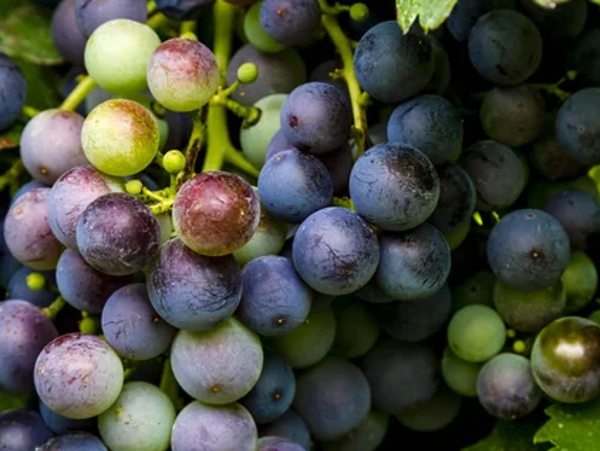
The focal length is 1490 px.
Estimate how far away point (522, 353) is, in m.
0.26
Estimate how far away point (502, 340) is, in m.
0.25
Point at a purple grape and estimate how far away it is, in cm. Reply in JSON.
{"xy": [9, 345], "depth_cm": 23.9}
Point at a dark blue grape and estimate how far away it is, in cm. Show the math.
Position in the image: (192, 286)
Endpoints: (150, 269), (236, 303)
Apparent size = √((236 - 150)² + (303 - 269)²) = 92 px
Real size ≈ 1.4 cm
Depth = focal length × real size / apparent size = 1490 × 1.4 / 92 = 22.7 cm
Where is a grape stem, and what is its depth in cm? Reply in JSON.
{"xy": [341, 51], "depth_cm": 24.8}
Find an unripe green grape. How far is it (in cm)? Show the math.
Position in the image: (120, 137)
Endpoints: (84, 124), (157, 150)
Apparent size = √((157 - 84)² + (150 - 124)²) = 77 px
Real size ≈ 1.2 cm
Depth = focal length × real size / apparent size = 1490 × 1.2 / 77 = 23.2 cm
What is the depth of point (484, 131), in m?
0.26
